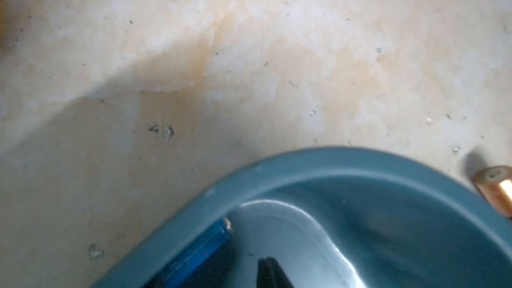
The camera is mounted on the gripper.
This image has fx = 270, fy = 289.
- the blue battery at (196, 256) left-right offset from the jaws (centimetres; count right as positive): -0.8
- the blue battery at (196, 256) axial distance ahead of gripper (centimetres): 0.8
